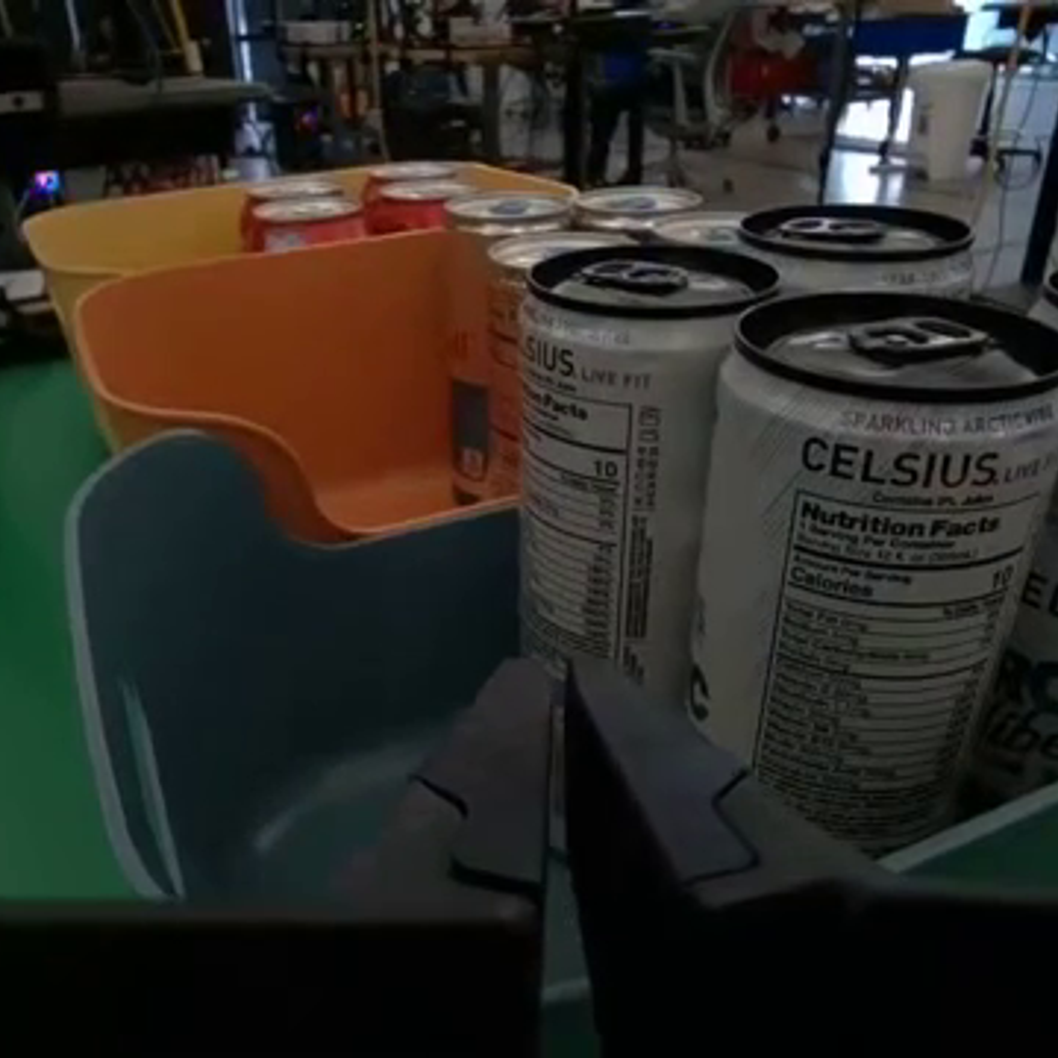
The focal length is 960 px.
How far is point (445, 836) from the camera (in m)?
0.07
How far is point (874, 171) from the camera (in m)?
4.65
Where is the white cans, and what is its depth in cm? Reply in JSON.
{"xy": [871, 559], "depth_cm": 16.1}
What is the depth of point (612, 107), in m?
4.63
